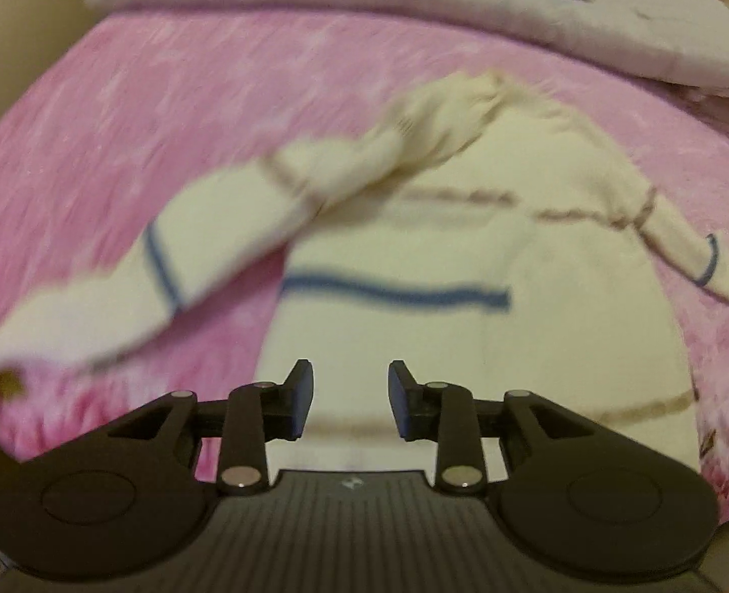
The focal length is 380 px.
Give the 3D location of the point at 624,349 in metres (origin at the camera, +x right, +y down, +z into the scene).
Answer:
(0.254, 0.054, 0.303)

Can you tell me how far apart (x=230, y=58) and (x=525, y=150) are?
0.48 m

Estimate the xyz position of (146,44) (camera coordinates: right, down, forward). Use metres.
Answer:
(-0.434, -0.502, 0.535)

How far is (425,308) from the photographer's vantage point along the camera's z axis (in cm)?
31.2

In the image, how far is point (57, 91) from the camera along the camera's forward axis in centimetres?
47.1

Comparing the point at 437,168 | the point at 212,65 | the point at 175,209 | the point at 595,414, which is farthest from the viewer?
the point at 212,65

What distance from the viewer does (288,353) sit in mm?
291

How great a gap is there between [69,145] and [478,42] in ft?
2.35

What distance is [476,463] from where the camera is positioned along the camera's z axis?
0.07 metres

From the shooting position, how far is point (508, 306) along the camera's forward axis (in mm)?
320

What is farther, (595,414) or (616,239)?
(616,239)

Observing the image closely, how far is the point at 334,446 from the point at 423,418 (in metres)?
0.18

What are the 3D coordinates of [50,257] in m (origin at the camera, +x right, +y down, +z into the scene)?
(-0.361, -0.041, 0.322)

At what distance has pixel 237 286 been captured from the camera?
1.062 ft

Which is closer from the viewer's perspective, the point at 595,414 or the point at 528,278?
the point at 595,414

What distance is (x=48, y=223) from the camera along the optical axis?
34.3 centimetres

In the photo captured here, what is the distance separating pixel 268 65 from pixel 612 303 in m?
0.57

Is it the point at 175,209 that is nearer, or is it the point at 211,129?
the point at 175,209

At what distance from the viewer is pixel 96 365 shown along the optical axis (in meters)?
0.28

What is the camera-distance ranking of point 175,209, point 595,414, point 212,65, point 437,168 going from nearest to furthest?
1. point 595,414
2. point 175,209
3. point 437,168
4. point 212,65

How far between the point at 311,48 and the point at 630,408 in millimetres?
656

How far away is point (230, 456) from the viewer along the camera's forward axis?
0.07 metres

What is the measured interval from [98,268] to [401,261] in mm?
308
